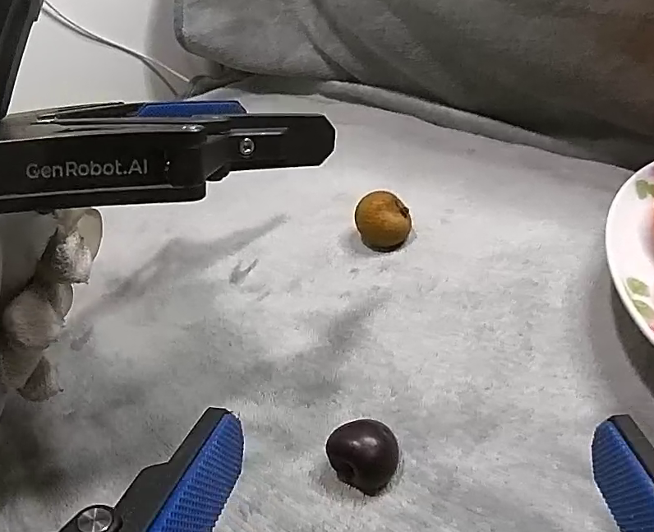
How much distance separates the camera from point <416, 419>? 17.7 cm.
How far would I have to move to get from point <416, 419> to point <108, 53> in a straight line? 44.5 cm.
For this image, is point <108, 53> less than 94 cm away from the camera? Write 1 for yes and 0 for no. 1
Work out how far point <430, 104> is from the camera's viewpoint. 34.6 cm.
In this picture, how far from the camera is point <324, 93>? 41.4 cm.
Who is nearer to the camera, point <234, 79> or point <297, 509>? Point <297, 509>.
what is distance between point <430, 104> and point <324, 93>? 10.7 cm.
